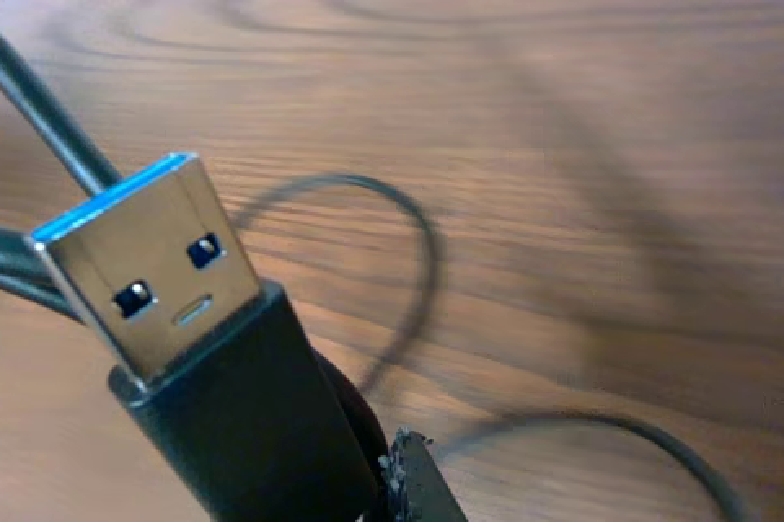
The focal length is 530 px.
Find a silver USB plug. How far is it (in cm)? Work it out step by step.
Location: (142, 255)
Edge pixels: (78, 312), (231, 228)
Size in pixels = √((231 − 78)² + (312 − 228)²) = 175 px
True size ≈ 2.3 cm
Distance = focal length × true size / size in pixels = 530 × 2.3 / 175 = 7.0 cm
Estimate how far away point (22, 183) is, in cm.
40.6
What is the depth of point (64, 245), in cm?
6.4
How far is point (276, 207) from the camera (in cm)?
29.8
